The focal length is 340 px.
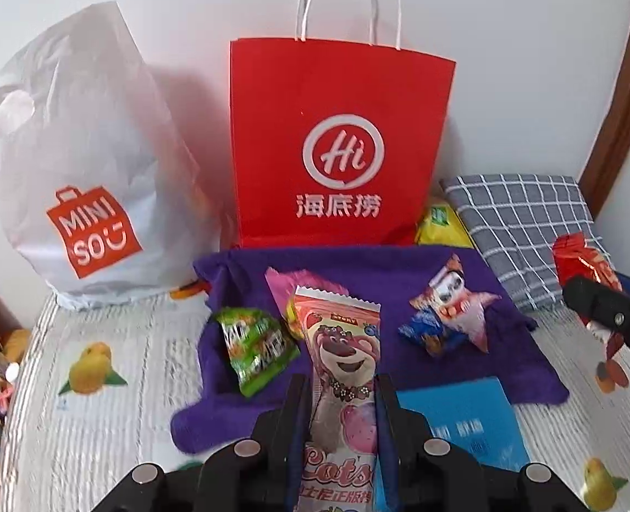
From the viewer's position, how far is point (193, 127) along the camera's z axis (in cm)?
38.8

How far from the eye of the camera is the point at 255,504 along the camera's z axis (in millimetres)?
56

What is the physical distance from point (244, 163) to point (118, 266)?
172 mm

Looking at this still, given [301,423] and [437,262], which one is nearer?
[301,423]

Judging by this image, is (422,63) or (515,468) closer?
(515,468)

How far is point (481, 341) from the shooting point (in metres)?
0.325

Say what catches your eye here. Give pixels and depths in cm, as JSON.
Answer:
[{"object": "pink bear snack", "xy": [343, 356], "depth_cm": 11.3}]

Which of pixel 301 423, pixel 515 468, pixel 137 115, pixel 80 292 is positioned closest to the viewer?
pixel 301 423

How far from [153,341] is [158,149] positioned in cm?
19.3

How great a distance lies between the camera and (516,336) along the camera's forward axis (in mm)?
320

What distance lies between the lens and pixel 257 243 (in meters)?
0.395

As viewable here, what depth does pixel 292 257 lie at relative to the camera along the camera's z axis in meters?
0.400

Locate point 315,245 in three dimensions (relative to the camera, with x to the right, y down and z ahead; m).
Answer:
(0.001, -0.013, 0.408)

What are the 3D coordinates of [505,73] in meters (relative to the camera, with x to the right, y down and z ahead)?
(0.281, -0.292, 0.403)

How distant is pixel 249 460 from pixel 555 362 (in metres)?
0.406

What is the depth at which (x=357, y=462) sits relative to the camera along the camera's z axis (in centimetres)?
8.5

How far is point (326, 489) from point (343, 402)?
2.8 centimetres

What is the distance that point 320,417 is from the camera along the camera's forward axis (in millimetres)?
95
